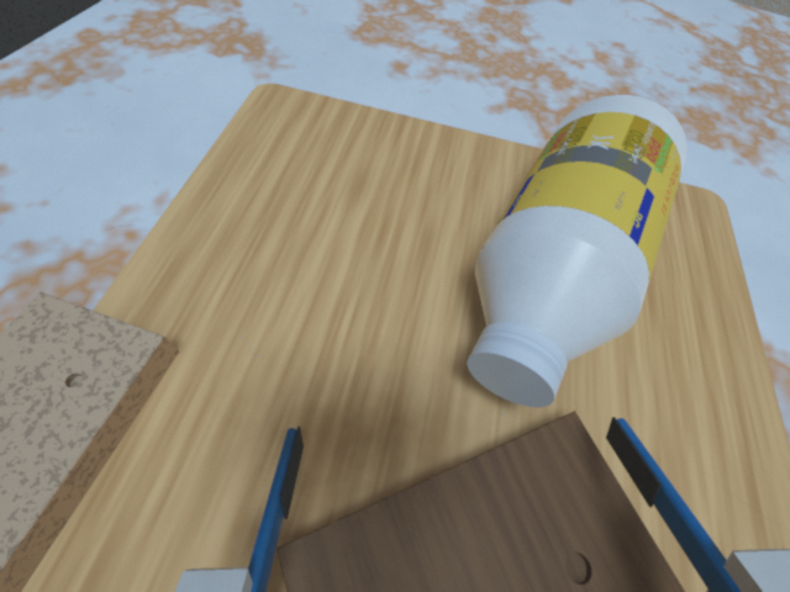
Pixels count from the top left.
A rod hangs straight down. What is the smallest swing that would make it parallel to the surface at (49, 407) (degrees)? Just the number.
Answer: 90
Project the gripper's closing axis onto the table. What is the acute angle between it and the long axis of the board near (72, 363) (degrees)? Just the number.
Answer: 70
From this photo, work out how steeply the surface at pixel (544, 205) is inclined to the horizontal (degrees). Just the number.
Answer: 37
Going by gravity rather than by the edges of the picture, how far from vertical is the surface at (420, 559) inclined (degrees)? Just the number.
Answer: 90
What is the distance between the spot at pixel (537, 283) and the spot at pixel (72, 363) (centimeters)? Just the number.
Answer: 16
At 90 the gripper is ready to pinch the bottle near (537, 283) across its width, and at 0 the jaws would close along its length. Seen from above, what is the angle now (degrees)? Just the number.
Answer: 57
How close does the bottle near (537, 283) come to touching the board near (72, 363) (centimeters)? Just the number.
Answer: 11
